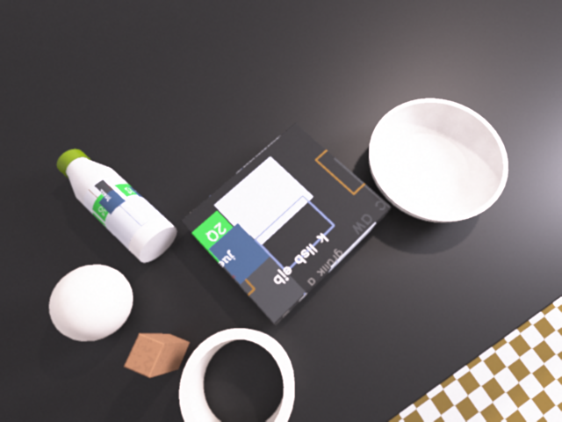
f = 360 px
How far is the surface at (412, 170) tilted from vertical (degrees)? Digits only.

90

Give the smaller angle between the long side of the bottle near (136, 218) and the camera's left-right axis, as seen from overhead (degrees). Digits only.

41

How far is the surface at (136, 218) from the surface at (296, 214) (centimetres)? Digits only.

15.2

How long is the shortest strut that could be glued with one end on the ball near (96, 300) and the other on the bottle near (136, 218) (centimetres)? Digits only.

2.0

